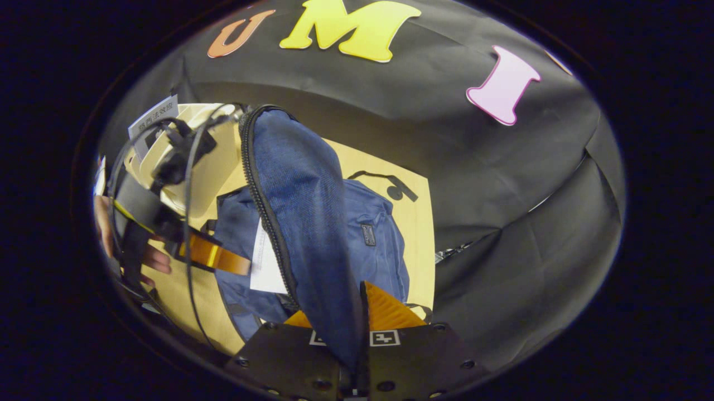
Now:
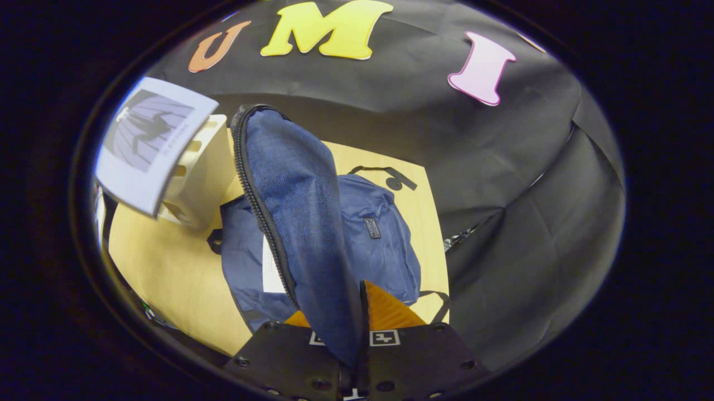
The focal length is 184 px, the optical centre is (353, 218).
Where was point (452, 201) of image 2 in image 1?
[450, 216]
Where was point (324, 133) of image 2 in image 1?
[332, 133]
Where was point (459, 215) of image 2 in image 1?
[455, 231]
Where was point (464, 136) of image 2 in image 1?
[473, 152]
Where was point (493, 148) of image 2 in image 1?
[499, 168]
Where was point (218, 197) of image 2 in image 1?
[216, 188]
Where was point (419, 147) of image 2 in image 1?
[426, 159]
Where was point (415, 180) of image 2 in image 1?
[417, 191]
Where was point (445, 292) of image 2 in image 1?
[429, 306]
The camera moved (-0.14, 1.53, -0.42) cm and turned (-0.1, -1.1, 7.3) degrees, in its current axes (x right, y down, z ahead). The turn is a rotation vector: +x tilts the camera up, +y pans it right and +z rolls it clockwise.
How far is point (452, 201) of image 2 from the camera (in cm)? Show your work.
Match in image 1: (450, 216)
Lens distortion: too large to triangulate
Depth ≈ 69.7 cm
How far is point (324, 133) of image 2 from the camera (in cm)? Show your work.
Match in image 1: (332, 133)
Lens distortion: too large to triangulate
Depth ≈ 57.0 cm
